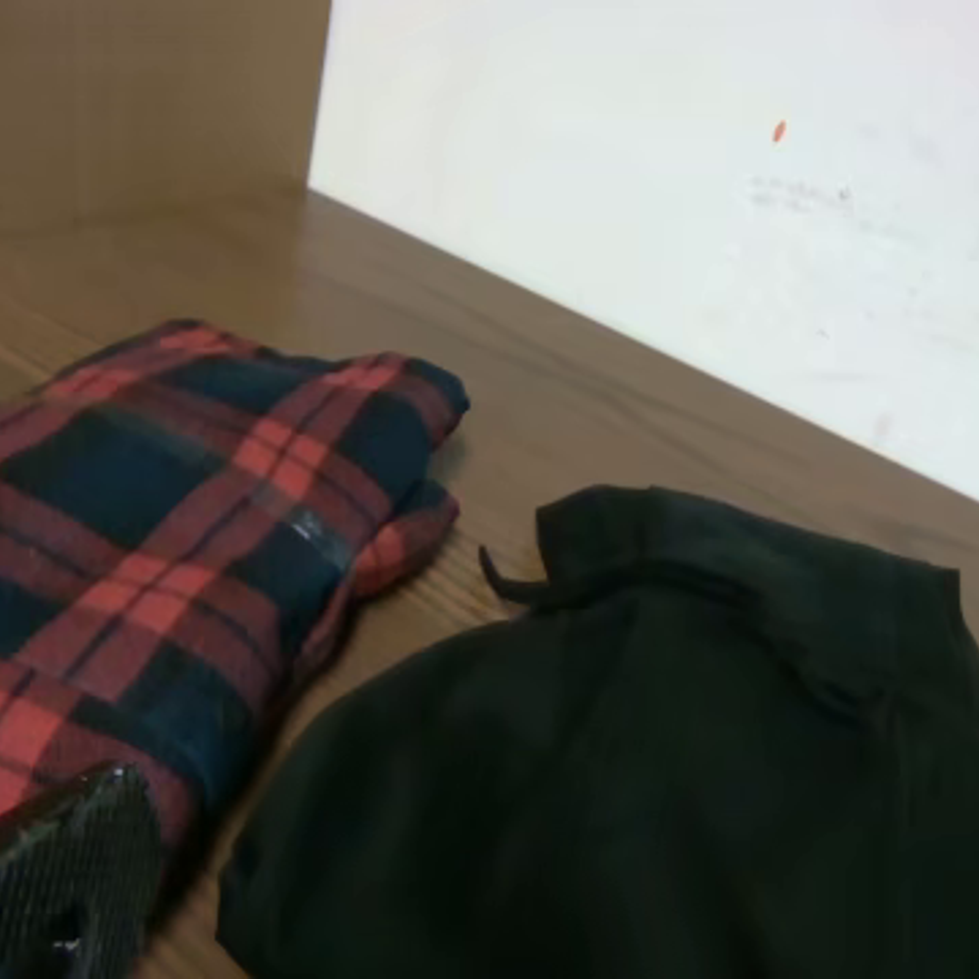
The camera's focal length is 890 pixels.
The teal garment at [664, 784] lies ahead of the gripper tips, along the gripper axis, by 4.6 inches.
The red plaid shirt at [47, 602] lies ahead of the gripper tips, along the gripper axis, by 5.1 inches.
The lateral move that lines the hand up with the teal garment at [664, 784] is 1.2 inches to the right.
